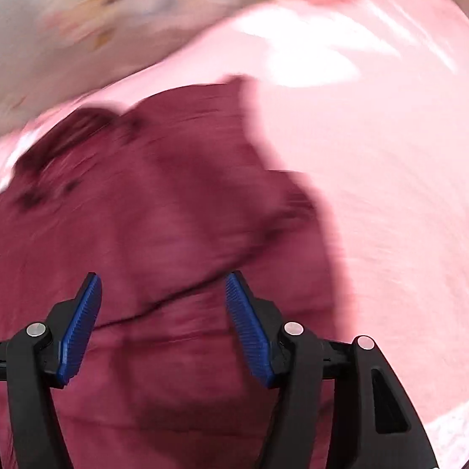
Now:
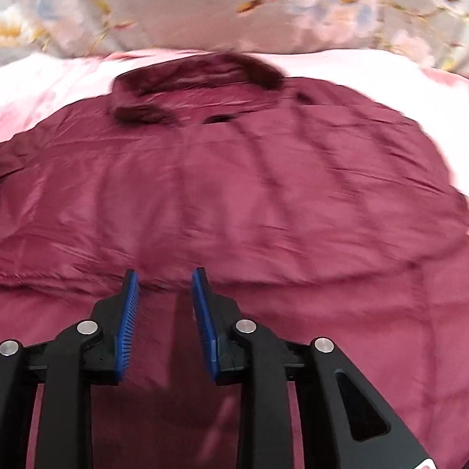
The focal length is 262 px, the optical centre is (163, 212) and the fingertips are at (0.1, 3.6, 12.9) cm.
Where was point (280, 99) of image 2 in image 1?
[112, 142]
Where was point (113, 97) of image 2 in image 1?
[14, 187]
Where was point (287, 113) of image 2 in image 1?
[119, 153]
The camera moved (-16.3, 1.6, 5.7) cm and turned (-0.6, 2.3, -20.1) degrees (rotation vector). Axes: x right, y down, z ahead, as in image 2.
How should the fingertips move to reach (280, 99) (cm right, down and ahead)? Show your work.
Same point in image 1: (112, 142)
Lens distortion: too large to triangulate
Depth by eye ~ 23.5 cm
Right of the camera ~ 12.2 cm
Down from the camera ~ -11.9 cm
From the fingertips = (right, down, depth) - fingertips = (12.2, -11.9, 23.5) - (0.1, 3.6, 12.9) = (12.1, -15.5, 10.6) cm
Between the fingers? no
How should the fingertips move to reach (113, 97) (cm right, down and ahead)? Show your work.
Same point in image 1: (14, 187)
Lens distortion: too large to triangulate
Depth by eye ~ 30.0 cm
Right of the camera ~ -6.2 cm
Down from the camera ~ -14.4 cm
From the fingertips = (right, down, depth) - fingertips = (-6.2, -14.4, 30.0) - (0.1, 3.6, 12.9) = (-6.3, -18.0, 17.1) cm
Between the fingers? no
